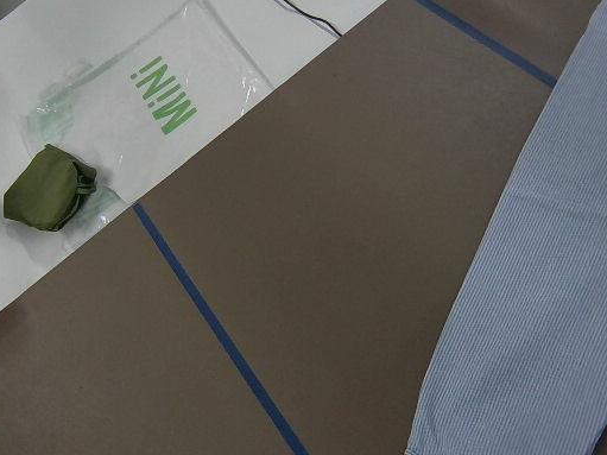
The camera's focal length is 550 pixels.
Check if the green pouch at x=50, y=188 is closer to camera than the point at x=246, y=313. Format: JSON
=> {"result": false}
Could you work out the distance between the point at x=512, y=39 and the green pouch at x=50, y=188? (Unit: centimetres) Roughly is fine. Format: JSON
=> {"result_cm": 62}
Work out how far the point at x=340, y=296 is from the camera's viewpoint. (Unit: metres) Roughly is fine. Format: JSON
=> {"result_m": 0.51}
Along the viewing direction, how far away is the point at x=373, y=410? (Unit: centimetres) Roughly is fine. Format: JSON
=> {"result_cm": 45}
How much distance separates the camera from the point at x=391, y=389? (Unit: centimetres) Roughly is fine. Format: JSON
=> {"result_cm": 46}
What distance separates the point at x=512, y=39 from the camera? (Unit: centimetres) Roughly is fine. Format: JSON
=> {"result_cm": 58}
